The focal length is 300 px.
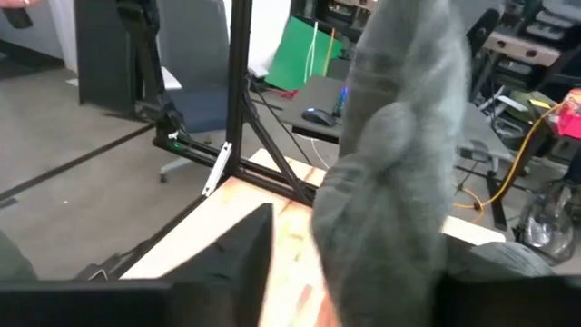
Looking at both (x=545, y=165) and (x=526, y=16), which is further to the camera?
(x=545, y=165)

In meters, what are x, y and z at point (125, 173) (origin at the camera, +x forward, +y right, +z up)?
(2.074, -1.209, -0.068)

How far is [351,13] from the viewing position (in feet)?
0.779

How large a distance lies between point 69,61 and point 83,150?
5.545ft

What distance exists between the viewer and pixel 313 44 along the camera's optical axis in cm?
324.1

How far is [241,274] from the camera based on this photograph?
63 mm

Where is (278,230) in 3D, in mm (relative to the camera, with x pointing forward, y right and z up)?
(708, -43, -161)

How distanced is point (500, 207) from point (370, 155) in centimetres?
272.3

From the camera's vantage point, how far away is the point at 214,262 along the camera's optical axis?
63mm

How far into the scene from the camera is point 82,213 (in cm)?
172.1

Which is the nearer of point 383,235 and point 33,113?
point 383,235

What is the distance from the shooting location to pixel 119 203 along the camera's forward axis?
1829 millimetres

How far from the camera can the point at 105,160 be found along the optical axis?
7.066 ft

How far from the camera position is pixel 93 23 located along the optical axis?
2408mm

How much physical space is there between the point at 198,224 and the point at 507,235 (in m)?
2.199

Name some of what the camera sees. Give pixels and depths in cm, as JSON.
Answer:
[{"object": "grey hat", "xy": [399, 182], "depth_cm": 6.9}]

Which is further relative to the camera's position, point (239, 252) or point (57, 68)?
point (57, 68)

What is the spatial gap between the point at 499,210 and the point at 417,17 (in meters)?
2.686
